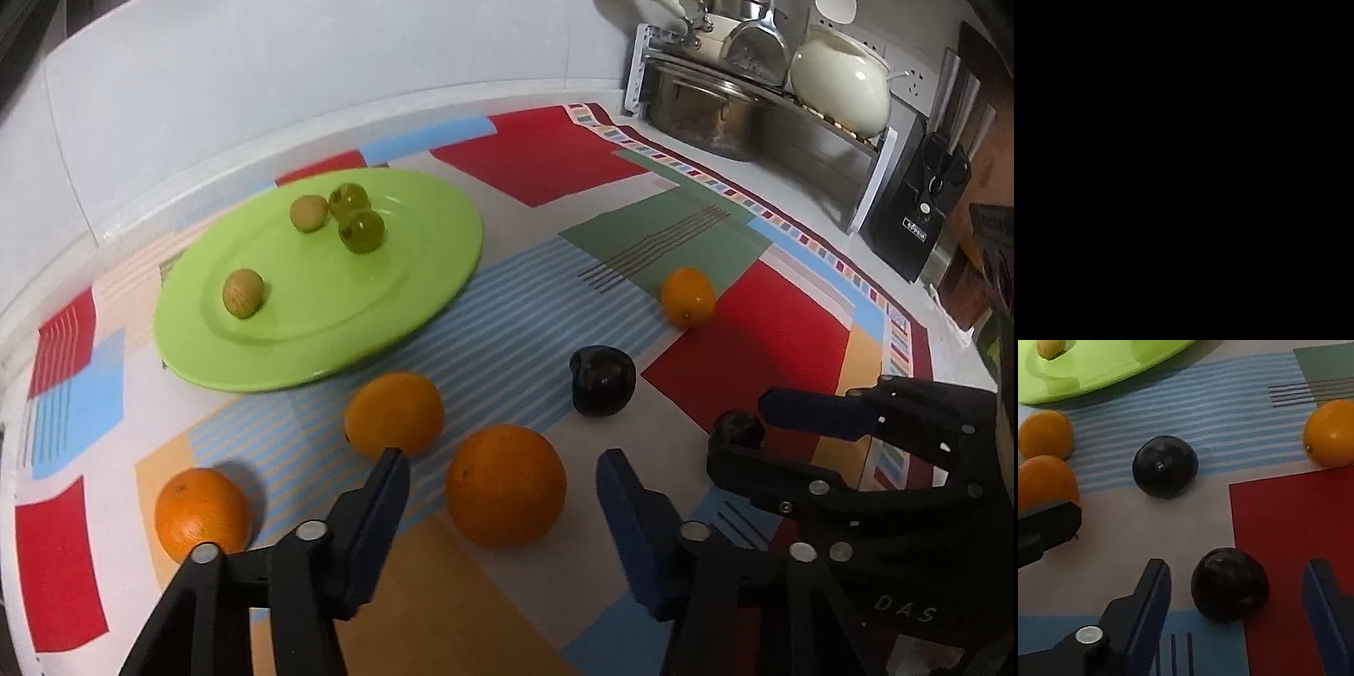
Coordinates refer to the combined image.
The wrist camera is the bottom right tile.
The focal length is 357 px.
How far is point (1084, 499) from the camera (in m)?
0.175
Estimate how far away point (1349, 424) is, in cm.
15.3
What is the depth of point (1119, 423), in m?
0.208
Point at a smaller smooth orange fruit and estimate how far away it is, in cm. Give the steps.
Pixel: (1337, 432)
Endpoints: (1337, 400), (1337, 468)
Apparent size = 468 − 400 = 68 px
Physical size ≈ 3.2 cm
Distance from the camera = focal length × physical size / apparent size = 357 × 3.2 / 68 = 16.8 cm
